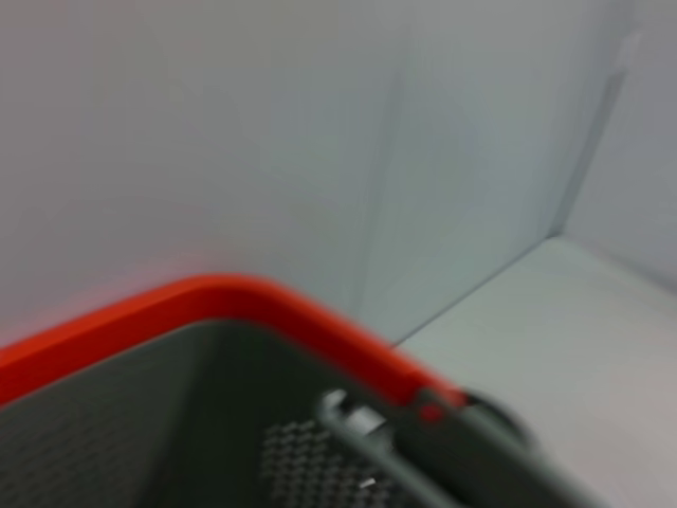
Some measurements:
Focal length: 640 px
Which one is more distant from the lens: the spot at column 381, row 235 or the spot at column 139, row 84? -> spot at column 381, row 235
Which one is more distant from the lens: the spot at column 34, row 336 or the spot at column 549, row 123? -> spot at column 549, row 123
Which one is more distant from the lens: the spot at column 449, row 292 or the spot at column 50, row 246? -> spot at column 449, row 292
